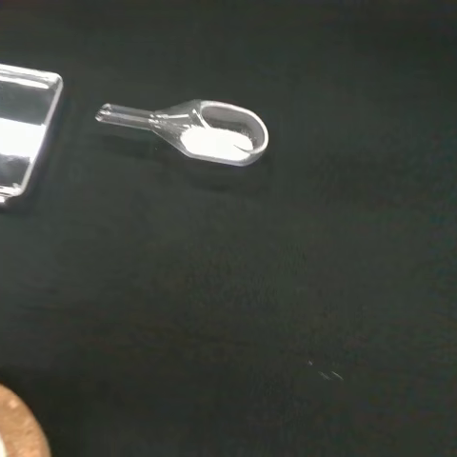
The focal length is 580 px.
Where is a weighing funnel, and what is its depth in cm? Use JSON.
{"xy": [208, 133], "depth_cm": 36.5}
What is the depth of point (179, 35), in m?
0.419
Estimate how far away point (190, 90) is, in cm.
39.3
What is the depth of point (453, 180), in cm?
36.8
